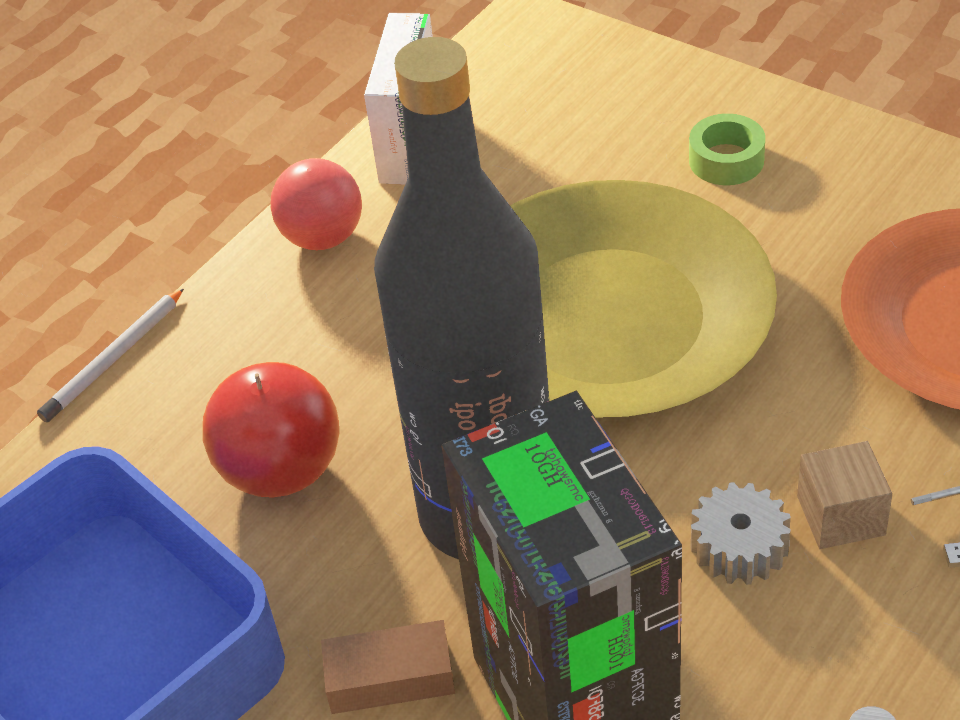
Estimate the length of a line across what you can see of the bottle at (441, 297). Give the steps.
Real span ≈ 7.3 cm
Opposite edges: (381, 308), (539, 281)
Span in pixels = sqrt((539 - 381)^2 + (308 - 281)^2) = 160 px
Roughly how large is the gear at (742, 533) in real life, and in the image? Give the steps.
Real span ≈ 5.0 cm
Opposite edges: (691, 533), (789, 533)
Span in pixels = 789 - 691 = 98 px
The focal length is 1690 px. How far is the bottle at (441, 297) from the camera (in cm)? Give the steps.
Distance from the camera = focal length * real span / span in pixels = 1690 * 7.3 / 160 = 77.1 cm
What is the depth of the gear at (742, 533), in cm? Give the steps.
Distance from the camera = focal length * real span / span in pixels = 1690 * 5.0 / 98 = 86.2 cm
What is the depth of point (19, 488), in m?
0.88
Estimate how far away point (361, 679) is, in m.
0.82
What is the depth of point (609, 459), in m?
0.71
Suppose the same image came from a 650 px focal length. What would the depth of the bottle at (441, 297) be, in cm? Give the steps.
Distance from the camera = focal length * real span / span in pixels = 650 * 7.3 / 160 = 29.7 cm
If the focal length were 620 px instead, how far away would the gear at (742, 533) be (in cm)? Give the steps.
Distance from the camera = focal length * real span / span in pixels = 620 * 5.0 / 98 = 31.6 cm
